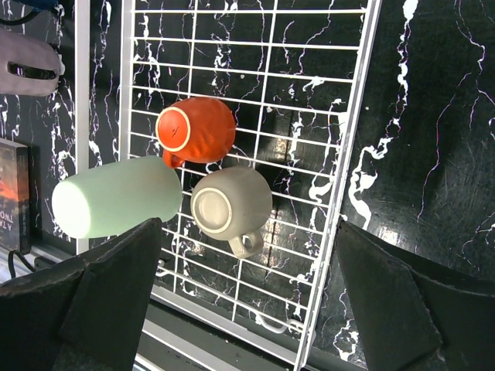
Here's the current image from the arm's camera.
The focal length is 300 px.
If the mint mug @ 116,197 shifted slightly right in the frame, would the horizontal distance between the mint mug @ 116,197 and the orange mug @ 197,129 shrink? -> yes
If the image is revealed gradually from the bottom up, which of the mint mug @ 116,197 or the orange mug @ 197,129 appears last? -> the orange mug
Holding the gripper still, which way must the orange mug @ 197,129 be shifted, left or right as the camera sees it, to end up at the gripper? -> right
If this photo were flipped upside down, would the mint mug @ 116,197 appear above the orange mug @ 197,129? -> yes
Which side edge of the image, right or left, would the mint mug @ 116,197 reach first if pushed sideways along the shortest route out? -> left
